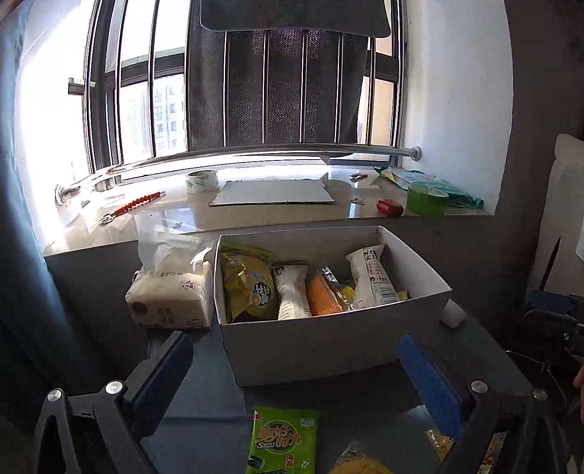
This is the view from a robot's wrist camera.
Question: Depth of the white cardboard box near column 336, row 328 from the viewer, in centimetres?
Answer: 24.3

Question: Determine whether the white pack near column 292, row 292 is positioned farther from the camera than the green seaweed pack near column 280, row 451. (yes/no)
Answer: yes

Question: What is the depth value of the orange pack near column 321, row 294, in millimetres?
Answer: 368

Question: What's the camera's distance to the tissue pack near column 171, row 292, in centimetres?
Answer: 32.7

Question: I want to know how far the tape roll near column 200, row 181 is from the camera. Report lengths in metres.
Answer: 0.624

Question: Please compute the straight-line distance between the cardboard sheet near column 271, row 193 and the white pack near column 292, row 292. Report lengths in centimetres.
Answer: 30.7

